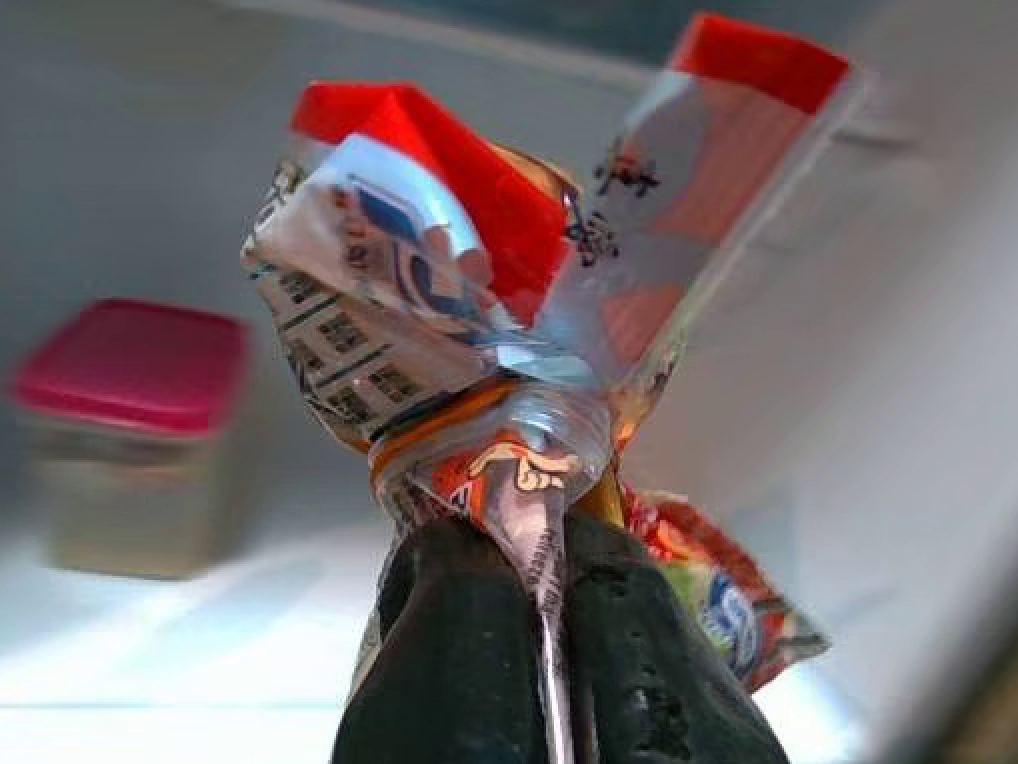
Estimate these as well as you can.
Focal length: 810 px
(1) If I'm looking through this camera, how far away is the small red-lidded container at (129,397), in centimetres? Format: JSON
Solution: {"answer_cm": 24.0}
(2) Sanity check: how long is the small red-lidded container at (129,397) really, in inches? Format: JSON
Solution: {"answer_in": 3.8}
